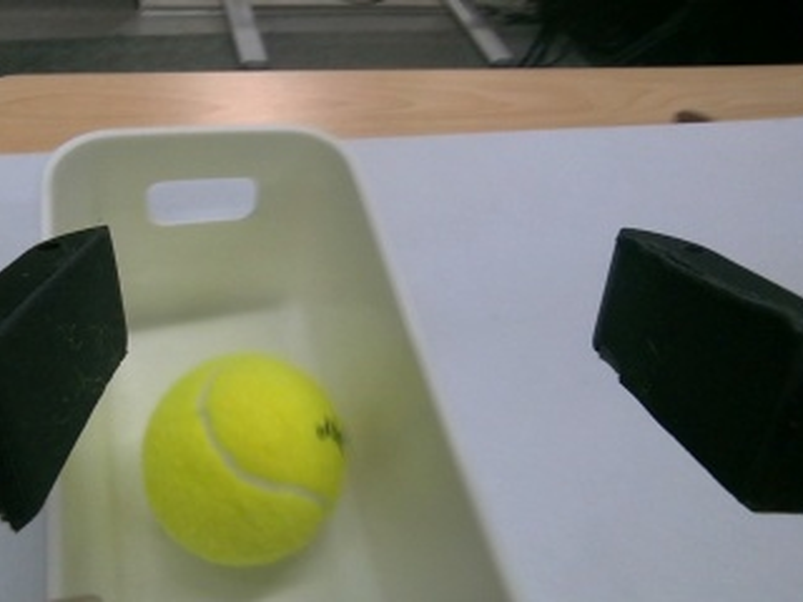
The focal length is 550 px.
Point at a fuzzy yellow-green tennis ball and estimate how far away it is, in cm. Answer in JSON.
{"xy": [242, 455], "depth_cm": 15.9}
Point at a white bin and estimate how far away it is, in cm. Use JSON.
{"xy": [262, 279], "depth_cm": 23.9}
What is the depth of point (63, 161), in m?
0.166
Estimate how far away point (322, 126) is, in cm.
37.5
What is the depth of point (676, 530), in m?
0.231
